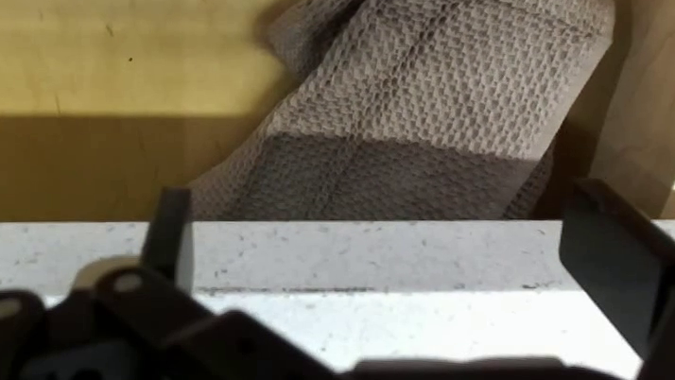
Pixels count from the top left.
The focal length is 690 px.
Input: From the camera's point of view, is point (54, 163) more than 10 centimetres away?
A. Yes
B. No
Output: A
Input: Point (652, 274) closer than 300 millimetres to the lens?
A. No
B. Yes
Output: B
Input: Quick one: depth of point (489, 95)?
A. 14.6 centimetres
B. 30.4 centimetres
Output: B
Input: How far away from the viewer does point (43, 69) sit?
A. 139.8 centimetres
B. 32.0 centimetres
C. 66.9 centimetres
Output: B
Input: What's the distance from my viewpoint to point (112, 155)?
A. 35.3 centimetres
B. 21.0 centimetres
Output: A
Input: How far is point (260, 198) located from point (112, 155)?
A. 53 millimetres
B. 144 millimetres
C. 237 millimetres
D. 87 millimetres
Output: D
